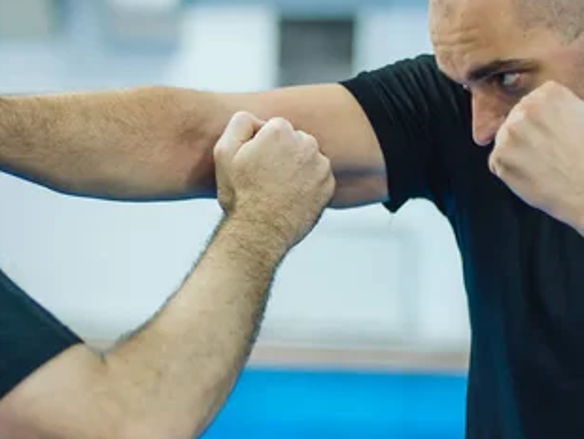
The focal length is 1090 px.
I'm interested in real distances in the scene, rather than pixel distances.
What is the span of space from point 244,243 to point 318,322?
529 cm

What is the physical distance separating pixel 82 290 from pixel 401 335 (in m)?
2.10

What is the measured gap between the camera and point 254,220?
1315mm

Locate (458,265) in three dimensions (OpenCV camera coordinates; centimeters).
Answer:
(101, 28, 673)

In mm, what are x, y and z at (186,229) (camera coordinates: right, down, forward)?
(-682, 67, 6993)

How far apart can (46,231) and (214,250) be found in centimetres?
603

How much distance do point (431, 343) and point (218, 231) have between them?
4864mm

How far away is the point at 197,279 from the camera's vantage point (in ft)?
3.92

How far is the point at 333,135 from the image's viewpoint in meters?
1.61

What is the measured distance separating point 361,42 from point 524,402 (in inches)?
213

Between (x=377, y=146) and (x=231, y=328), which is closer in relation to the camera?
(x=231, y=328)

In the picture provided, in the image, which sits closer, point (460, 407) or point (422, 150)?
point (422, 150)

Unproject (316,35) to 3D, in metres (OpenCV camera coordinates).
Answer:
(0.15, -1.15, 6.78)

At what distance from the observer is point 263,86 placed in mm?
6764

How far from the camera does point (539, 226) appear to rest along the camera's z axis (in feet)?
5.12

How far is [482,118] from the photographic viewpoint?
4.90 ft

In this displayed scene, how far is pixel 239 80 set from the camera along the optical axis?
22.2ft

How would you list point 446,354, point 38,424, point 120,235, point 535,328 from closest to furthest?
point 38,424 < point 535,328 < point 446,354 < point 120,235

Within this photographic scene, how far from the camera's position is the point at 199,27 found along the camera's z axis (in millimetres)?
6734

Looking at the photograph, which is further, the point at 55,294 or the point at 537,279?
the point at 55,294

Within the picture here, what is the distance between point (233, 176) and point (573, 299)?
496 millimetres

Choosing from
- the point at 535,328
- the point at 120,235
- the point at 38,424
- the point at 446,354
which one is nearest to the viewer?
the point at 38,424

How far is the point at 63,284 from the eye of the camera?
707 centimetres
